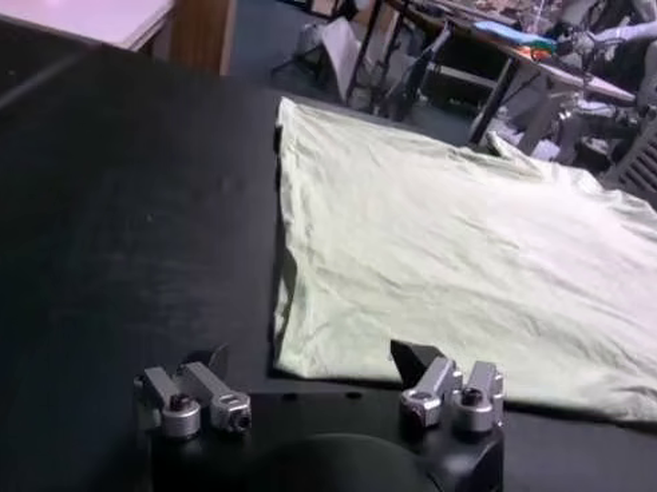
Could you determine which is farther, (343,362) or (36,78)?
(36,78)

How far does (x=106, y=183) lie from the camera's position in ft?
1.116

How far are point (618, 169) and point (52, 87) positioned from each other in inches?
68.45

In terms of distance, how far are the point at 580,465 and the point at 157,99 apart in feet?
1.639

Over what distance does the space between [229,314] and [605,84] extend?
187.8cm

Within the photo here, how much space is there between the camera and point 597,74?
2.586 metres

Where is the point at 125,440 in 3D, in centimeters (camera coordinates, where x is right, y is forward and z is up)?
(-9.6, 19.8, -9.1)

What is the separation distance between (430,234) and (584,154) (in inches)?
129.97

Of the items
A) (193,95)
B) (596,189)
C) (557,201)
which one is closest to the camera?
(193,95)

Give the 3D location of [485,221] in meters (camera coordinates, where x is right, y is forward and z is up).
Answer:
(0.167, 0.487, 0.027)

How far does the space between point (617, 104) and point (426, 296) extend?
1684mm

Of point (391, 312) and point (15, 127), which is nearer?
point (391, 312)

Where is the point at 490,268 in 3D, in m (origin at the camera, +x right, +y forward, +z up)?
(0.146, 0.411, -0.020)

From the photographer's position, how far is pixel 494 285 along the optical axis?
15.19 inches

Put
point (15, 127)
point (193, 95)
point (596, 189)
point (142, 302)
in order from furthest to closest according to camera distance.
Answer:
point (596, 189), point (193, 95), point (15, 127), point (142, 302)

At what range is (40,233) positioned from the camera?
0.278m

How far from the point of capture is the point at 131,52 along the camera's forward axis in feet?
1.863

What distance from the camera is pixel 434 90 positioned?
156.90 inches

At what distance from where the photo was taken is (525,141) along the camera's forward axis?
1852mm

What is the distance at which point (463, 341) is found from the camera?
0.310 meters

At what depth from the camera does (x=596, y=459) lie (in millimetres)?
275

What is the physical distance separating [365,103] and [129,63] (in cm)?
292.2

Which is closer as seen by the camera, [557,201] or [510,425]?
[510,425]
